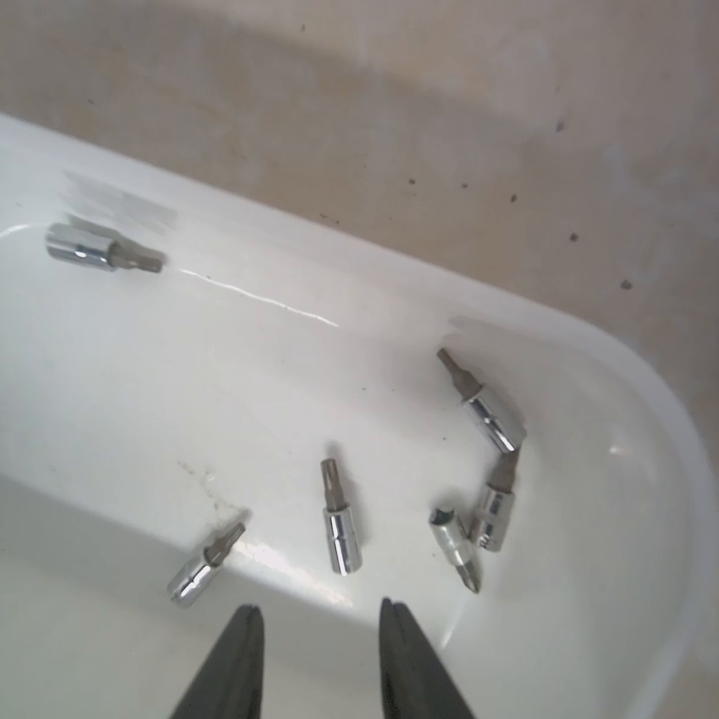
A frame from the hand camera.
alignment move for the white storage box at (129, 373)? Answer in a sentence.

Lining the jaws up with the white storage box at (129, 373) requires a translation of 75 millimetres to the left and 20 millimetres up.

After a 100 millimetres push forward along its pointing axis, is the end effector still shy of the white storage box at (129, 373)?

No.

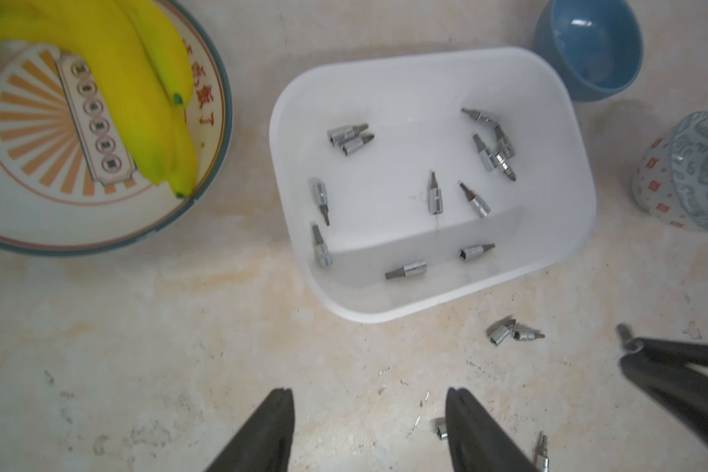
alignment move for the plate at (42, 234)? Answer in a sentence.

Lining the jaws up with the plate requires a translation of 209 millimetres to the left and 6 millimetres up.

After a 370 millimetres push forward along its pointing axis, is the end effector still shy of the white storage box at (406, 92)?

No.

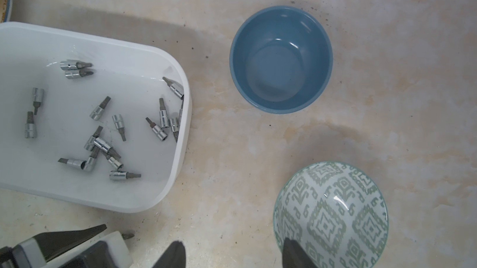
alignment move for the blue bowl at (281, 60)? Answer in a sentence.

Lining the jaws up with the blue bowl at (281, 60) requires a translation of 58 millimetres to the right and 47 millimetres up.

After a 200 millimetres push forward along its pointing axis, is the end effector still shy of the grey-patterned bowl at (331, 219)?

No.

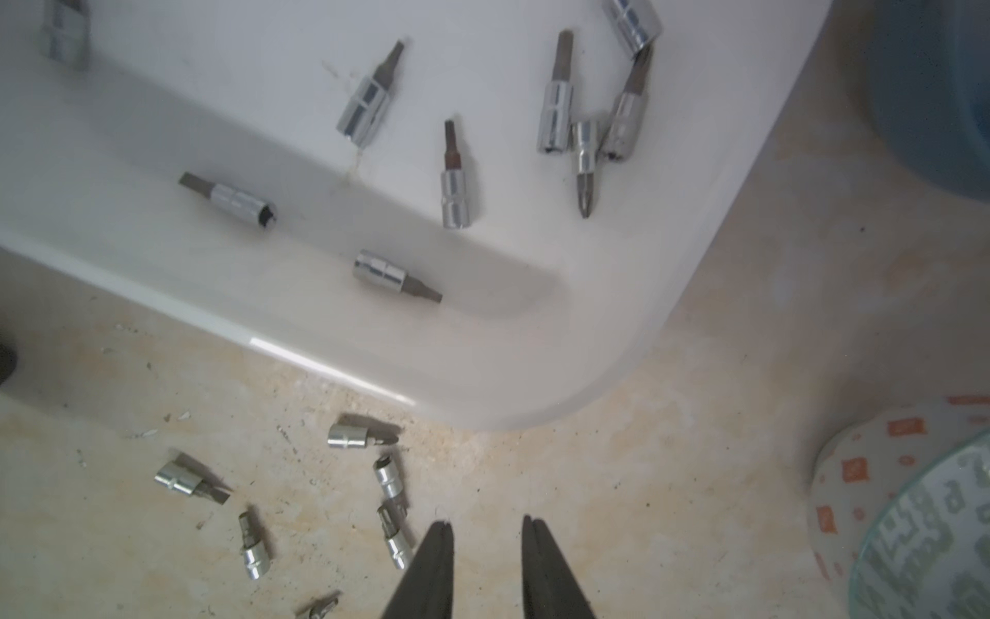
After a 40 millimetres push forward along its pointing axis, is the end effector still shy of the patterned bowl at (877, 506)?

No.

